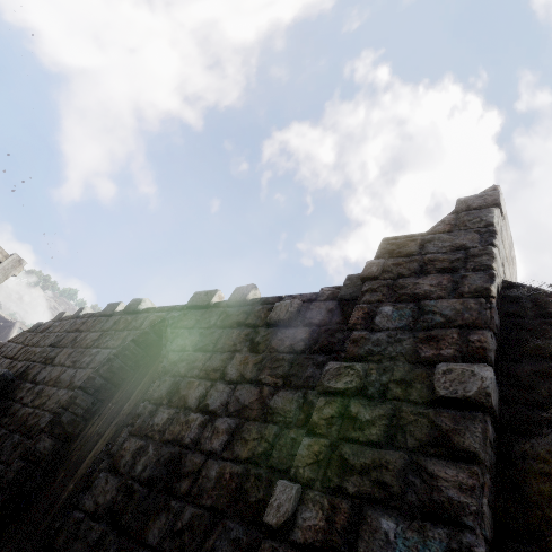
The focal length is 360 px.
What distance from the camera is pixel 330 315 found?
14.4ft

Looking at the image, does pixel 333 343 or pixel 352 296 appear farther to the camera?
pixel 352 296

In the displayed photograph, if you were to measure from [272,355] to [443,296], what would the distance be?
2.05 metres

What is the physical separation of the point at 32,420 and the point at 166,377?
2922 millimetres

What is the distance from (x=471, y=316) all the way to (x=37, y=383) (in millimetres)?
7717

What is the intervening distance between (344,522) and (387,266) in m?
2.51

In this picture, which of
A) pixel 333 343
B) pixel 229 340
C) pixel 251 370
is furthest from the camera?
pixel 229 340

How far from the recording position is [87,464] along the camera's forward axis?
5152mm

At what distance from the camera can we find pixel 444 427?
2.45 metres

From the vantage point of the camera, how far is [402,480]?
234 centimetres

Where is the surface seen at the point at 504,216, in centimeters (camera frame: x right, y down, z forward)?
(262, -68, 404)

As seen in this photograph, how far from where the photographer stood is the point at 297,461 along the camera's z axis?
2.80m

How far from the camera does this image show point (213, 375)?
466 cm

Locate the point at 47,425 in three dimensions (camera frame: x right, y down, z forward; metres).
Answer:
(-3.52, 2.30, 5.83)

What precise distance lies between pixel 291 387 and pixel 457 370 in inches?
68.4

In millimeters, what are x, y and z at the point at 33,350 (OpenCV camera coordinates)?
(-5677, 1740, 8760)

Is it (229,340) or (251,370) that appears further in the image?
(229,340)

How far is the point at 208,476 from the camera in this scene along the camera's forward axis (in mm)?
3546

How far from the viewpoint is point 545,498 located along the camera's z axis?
6.95 feet

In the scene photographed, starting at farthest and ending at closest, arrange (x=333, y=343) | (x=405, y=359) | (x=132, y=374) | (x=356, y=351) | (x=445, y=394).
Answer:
(x=132, y=374) → (x=333, y=343) → (x=356, y=351) → (x=405, y=359) → (x=445, y=394)

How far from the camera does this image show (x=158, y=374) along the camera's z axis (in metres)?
5.39

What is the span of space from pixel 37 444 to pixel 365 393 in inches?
209

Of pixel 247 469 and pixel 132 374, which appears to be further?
pixel 132 374
